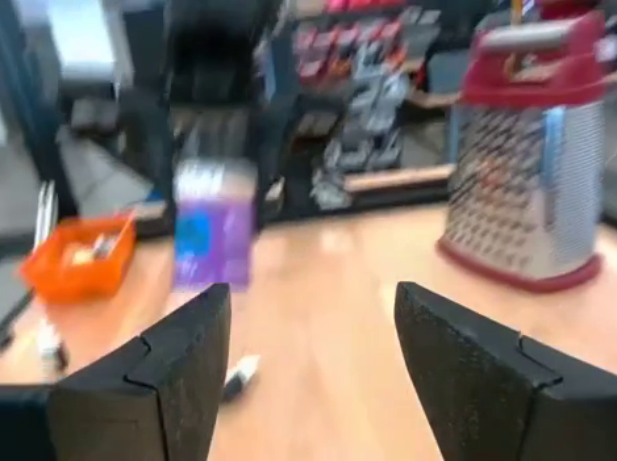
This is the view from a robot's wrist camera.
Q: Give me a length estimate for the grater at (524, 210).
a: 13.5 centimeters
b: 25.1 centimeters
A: b
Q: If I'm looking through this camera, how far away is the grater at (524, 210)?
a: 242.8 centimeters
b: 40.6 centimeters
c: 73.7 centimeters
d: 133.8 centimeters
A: b
